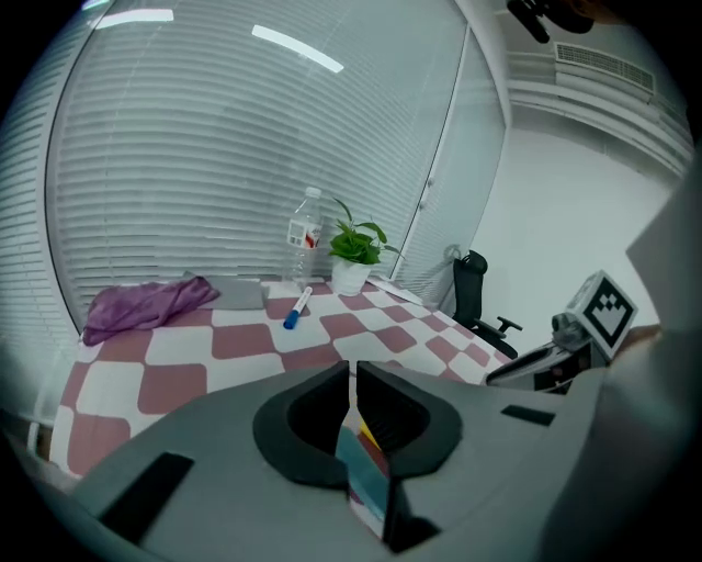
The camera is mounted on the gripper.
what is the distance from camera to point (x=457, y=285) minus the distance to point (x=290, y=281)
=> About 820 millimetres
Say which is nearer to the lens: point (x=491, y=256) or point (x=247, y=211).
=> Point (x=247, y=211)
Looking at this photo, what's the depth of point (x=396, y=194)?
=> About 567 millimetres
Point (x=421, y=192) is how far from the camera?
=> About 618 millimetres
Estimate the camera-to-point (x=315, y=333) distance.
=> About 274 millimetres
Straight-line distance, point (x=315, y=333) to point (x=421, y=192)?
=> About 676 millimetres
